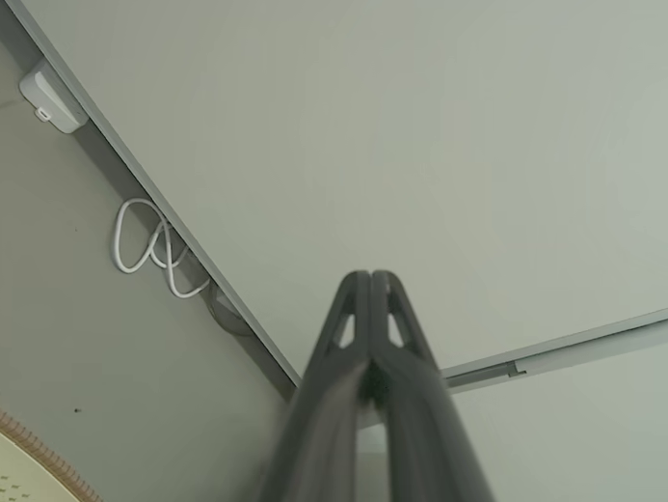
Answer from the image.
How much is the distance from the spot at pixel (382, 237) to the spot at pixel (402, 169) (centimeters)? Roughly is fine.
12
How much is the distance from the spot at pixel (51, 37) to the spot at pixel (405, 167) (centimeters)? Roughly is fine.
53
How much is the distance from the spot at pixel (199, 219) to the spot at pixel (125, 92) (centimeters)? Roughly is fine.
22
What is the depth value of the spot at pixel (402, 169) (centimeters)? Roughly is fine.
71
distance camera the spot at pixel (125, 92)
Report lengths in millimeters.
706
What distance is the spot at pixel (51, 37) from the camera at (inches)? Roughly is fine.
27
